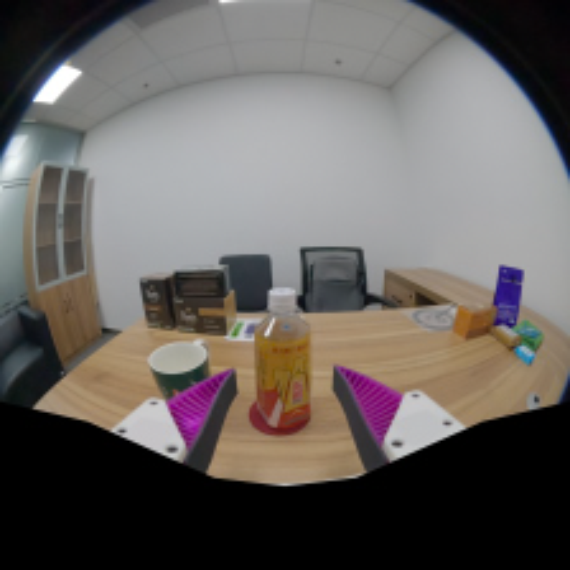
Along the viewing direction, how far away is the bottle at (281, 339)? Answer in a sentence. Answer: Along the camera's viewing axis, the bottle at (281, 339) is 22 cm out.
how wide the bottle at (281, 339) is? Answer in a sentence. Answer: Width-wise, the bottle at (281, 339) comes in at 6 cm.
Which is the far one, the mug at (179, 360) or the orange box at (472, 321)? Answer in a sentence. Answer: Comparing how far the mug at (179, 360) and the orange box at (472, 321) are from the camera, the farther is the orange box.
